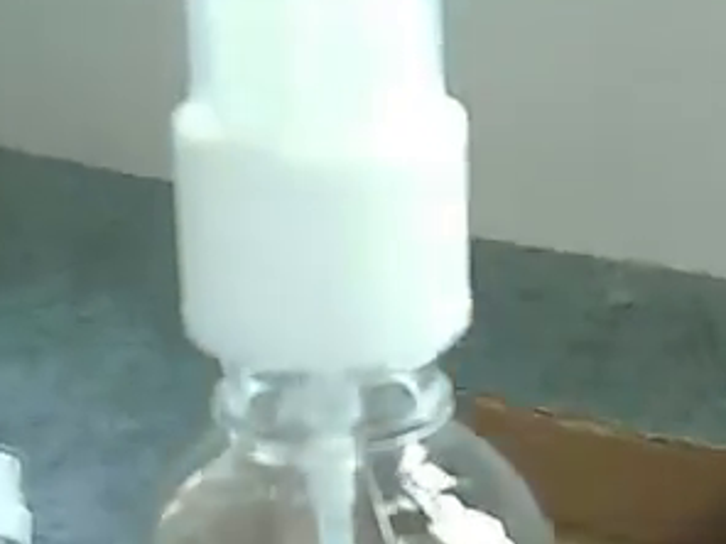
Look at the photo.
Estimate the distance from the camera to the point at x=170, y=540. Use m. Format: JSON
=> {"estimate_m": 0.100}
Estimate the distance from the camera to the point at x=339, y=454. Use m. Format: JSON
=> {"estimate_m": 0.091}
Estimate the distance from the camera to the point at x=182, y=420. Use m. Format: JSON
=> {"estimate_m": 0.390}
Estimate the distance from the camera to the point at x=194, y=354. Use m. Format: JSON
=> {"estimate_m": 0.425}
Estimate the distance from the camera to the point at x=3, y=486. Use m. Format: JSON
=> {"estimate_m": 0.336}
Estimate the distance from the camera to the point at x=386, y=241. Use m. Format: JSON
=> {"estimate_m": 0.083}
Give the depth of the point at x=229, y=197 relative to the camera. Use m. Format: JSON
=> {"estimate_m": 0.083}
